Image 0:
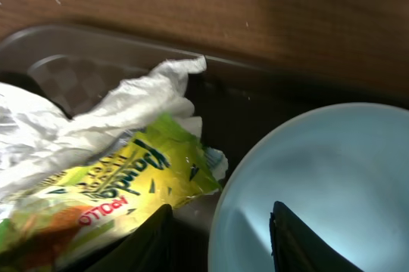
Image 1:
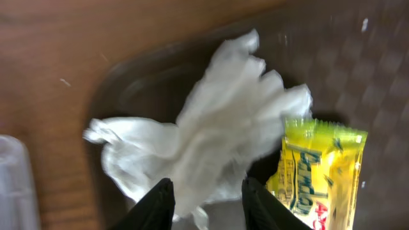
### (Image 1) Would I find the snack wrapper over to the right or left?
right

